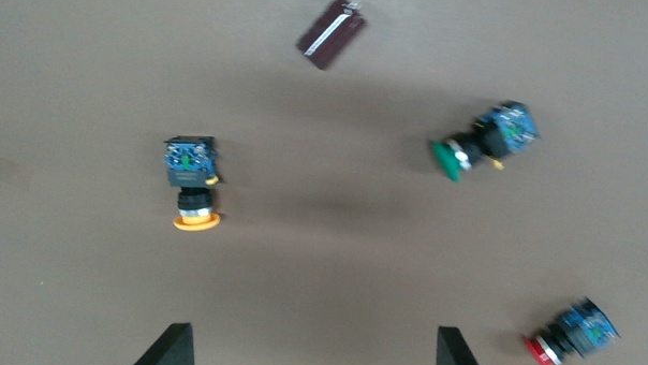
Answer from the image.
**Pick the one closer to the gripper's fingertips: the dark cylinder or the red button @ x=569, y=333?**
the dark cylinder

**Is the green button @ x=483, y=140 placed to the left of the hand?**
no

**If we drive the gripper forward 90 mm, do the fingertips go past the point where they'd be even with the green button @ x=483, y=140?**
no

